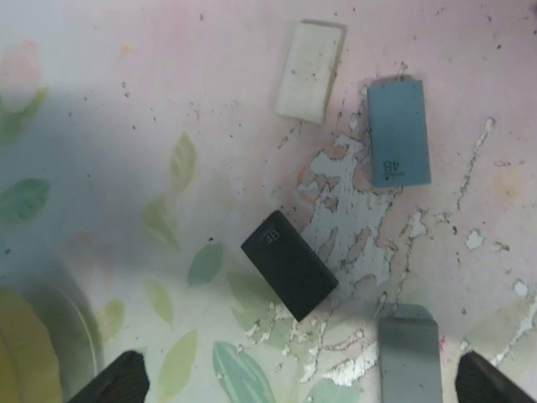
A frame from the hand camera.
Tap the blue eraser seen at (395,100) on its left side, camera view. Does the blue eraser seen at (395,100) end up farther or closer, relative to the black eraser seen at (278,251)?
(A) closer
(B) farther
B
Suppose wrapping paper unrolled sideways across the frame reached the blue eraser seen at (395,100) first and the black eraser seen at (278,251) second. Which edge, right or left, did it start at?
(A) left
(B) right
B
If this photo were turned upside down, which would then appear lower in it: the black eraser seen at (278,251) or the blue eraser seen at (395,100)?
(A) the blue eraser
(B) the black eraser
A
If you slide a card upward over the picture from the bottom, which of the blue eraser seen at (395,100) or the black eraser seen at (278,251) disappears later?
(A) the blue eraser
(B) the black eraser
A
